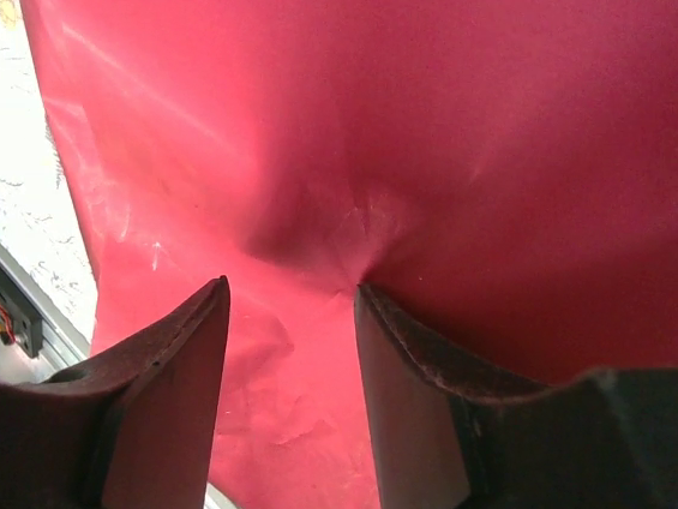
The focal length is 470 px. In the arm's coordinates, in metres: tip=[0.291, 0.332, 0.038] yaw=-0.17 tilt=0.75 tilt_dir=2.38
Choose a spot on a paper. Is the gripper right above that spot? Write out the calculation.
Paper: pixel (127, 65)
Going straight down, the gripper lands at: (320, 270)
Gap right in the image ≈ -0.088 m
Gap up in the image ≈ 0.060 m
Image right, in the arm's axes = (cos(yaw), sin(yaw)) = (cos(-0.17), sin(-0.17)) = (0.986, -0.169)
Image up, in the arm's axes = (-sin(yaw), cos(yaw)) = (0.169, 0.986)
Move = gap right · image right + gap up · image up = -0.088 · (0.986, -0.169) + 0.060 · (0.169, 0.986) = (-0.077, 0.074) m
Target = tip + move = (0.291, 0.332) + (-0.077, 0.074) = (0.214, 0.406) m
Distance to move = √((-0.077)² + 0.074²) = 0.107 m
Lined up (within 0.02 m)? 0.107 ≥ 0.02, so no
